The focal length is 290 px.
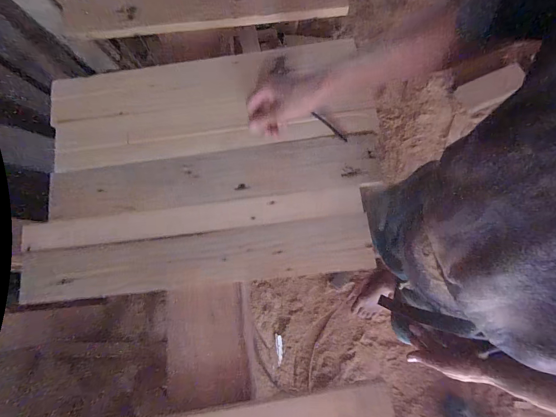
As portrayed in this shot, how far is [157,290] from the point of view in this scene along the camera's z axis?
513 mm

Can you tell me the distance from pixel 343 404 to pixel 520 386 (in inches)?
9.67

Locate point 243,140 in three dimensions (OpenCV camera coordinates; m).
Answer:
(-0.067, -0.134, 0.571)

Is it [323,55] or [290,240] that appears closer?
[290,240]

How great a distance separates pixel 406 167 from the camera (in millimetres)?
1328

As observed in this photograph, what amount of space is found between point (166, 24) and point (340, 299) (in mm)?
1089

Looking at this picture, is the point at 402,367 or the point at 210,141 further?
the point at 402,367

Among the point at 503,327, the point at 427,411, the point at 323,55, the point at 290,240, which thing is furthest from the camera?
the point at 427,411

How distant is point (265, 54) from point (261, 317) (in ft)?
3.09

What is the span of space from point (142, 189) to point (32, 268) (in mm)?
233

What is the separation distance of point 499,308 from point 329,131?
1.294ft

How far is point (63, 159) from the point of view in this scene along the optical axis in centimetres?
56.5

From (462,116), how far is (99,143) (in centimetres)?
145.7

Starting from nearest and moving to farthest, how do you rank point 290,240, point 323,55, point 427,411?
point 290,240, point 323,55, point 427,411

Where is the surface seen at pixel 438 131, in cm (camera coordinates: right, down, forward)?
(73.9, -35.6, 133.4)

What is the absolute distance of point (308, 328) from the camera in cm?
118.9

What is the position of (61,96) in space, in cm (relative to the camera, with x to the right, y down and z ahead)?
(-45.1, -23.3, 60.5)

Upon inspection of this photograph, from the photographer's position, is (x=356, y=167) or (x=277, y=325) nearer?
(x=356, y=167)

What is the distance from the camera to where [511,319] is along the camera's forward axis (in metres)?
0.28

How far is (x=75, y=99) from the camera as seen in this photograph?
1.974 feet

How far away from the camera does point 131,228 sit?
536mm

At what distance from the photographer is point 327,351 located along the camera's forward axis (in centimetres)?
117.2

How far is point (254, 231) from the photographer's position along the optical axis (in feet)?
1.75
